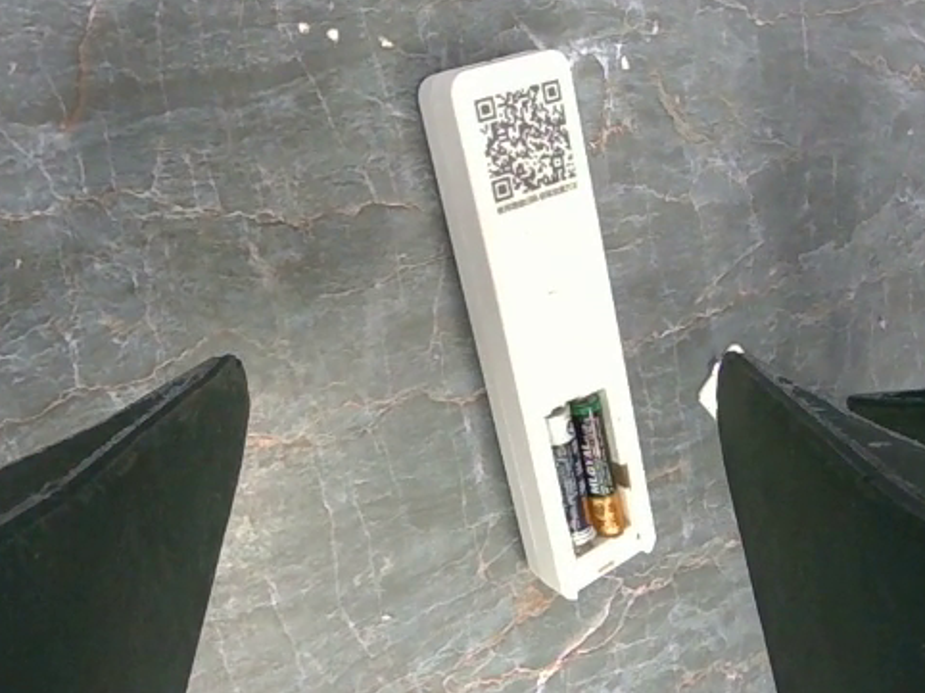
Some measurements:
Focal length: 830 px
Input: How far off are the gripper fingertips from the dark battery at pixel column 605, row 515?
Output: About 110mm.
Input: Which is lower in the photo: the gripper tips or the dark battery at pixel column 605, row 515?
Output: The dark battery at pixel column 605, row 515.
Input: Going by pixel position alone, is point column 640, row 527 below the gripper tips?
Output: Yes.
